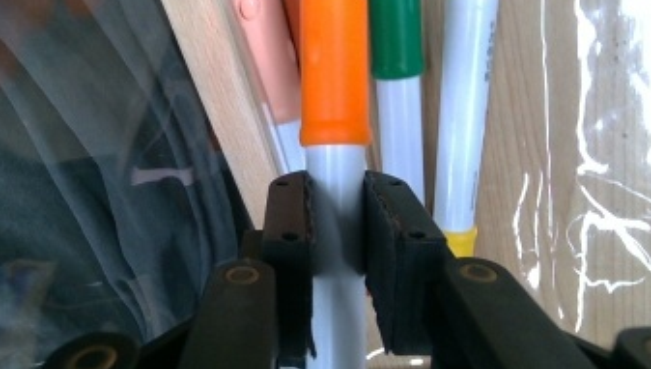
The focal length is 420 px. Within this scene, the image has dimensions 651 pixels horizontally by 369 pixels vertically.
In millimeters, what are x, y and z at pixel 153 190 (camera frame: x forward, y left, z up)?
(209, 88, -3)

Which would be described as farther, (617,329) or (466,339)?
(617,329)

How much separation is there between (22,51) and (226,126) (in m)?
0.108

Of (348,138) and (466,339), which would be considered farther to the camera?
(348,138)

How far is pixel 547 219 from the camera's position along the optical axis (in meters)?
0.165

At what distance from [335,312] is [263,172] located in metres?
0.086

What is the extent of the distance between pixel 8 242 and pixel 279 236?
0.167m

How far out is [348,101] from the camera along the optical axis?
9.8cm

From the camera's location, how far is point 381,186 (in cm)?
9.7

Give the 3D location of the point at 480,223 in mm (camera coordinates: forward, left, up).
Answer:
(169, -60, -15)

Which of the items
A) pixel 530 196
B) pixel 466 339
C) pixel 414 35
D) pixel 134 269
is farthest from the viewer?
pixel 134 269

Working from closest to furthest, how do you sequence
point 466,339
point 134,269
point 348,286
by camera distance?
point 466,339
point 348,286
point 134,269

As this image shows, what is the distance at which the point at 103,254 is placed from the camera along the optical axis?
20.5 cm

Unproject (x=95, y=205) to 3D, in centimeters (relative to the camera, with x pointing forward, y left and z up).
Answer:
(20.0, 11.3, -1.0)

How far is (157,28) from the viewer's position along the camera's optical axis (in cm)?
18.9

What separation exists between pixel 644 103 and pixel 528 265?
0.071 metres

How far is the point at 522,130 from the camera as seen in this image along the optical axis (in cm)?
15.3

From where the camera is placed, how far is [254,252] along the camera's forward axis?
86mm

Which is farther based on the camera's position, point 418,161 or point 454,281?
point 418,161

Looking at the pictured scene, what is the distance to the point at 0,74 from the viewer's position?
0.177m

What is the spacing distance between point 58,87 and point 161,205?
0.240ft

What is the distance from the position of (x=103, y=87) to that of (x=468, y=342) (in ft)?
0.645

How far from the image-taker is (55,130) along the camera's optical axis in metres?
0.188
